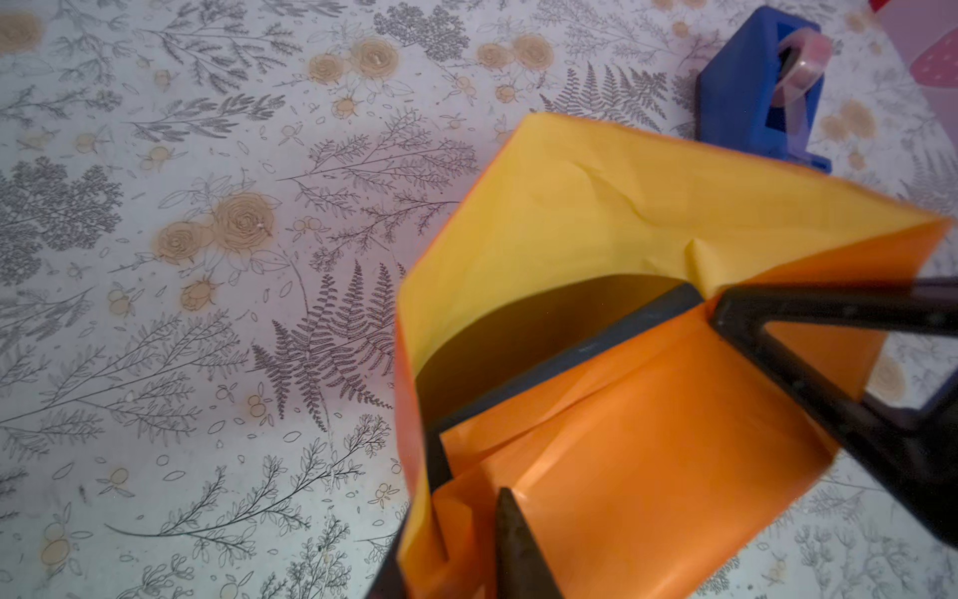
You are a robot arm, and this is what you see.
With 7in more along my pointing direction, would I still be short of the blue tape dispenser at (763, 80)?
yep
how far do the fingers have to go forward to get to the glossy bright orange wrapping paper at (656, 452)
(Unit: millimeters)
9mm
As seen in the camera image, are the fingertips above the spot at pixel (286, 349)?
nope
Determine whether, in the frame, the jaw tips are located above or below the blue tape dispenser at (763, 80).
below
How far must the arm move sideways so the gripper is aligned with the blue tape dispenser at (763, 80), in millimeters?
224mm to the right
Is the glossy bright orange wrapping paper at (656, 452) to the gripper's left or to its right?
right
